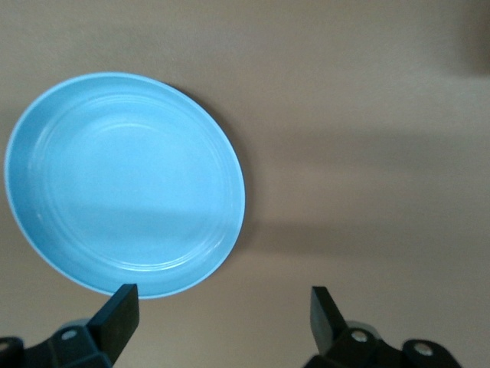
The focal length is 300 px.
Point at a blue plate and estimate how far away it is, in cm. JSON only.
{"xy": [126, 185], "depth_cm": 26.4}
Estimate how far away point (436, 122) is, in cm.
24.9
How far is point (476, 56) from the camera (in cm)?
23.5
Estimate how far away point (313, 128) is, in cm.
25.2
